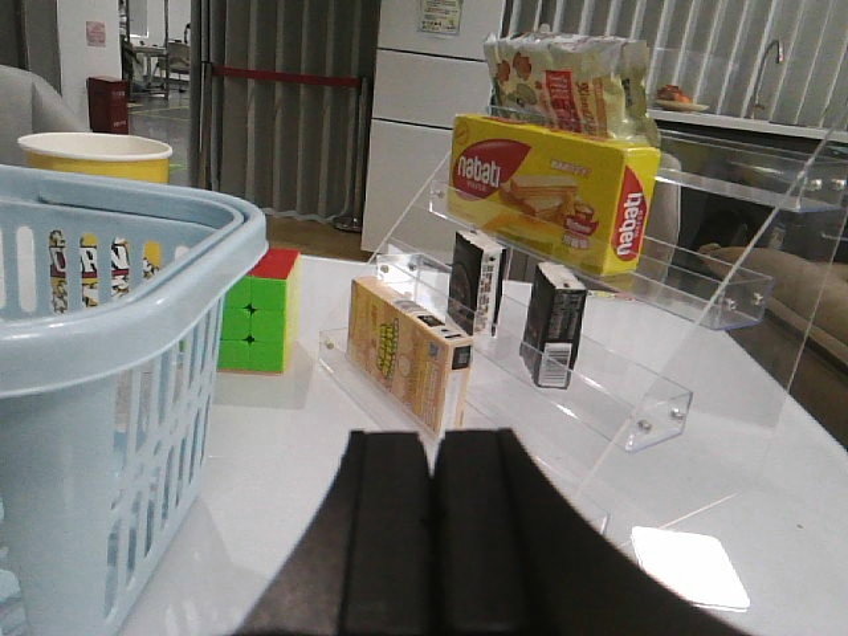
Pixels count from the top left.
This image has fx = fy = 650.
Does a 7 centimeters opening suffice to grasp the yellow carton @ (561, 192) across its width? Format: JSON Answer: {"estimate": false}
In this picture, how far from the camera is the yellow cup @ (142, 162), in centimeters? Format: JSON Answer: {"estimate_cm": 53.6}
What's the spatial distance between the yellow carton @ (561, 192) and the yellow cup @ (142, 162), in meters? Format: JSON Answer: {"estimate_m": 0.337}
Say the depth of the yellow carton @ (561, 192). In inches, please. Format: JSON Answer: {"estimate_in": 19.1}
